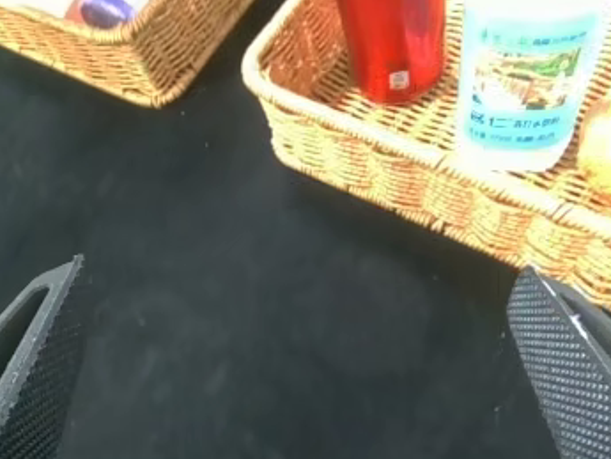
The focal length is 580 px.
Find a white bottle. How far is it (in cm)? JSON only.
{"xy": [535, 27], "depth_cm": 22.6}
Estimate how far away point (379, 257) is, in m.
0.328
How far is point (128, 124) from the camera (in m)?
0.424
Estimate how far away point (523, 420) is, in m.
0.274
